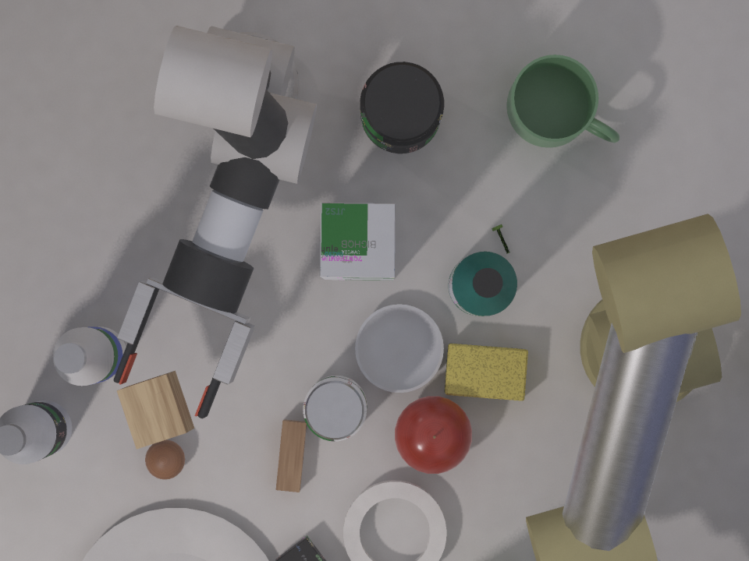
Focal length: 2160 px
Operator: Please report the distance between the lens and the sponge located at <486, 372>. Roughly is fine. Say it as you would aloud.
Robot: Two hundred thirty-one centimetres.
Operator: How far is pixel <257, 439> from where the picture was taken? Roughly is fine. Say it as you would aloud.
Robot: Two hundred thirty-four centimetres.
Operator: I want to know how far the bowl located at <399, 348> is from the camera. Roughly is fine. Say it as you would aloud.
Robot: Two hundred thirty-four centimetres.
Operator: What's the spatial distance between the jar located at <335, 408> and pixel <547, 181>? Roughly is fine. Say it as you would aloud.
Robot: Thirty-five centimetres.
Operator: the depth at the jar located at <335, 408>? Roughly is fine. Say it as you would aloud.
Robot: Two hundred twenty-three centimetres.
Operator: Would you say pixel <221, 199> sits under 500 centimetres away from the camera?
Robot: Yep.
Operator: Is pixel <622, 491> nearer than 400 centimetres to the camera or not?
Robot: Yep.
